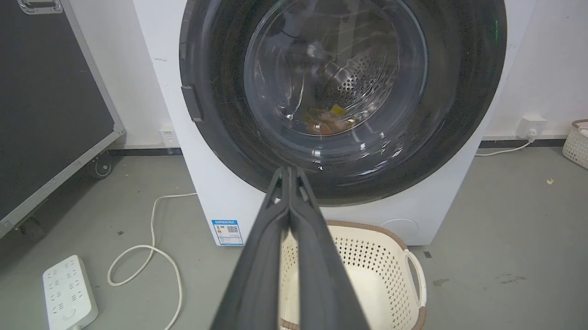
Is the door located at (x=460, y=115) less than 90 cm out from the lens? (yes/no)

yes

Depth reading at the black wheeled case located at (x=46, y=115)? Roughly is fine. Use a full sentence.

The camera sees the black wheeled case located at (x=46, y=115) at a depth of 71 cm.

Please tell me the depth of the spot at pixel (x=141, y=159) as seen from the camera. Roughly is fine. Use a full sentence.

Relative to the camera, the spot at pixel (x=141, y=159) sits at a depth of 113 cm.

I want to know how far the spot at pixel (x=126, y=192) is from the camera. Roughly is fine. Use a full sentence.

The spot at pixel (x=126, y=192) has a depth from the camera of 93 cm.

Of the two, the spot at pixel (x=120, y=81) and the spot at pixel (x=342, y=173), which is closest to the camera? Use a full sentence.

Of the spot at pixel (x=342, y=173) and the spot at pixel (x=120, y=81), the one nearer the lens is the spot at pixel (x=342, y=173).

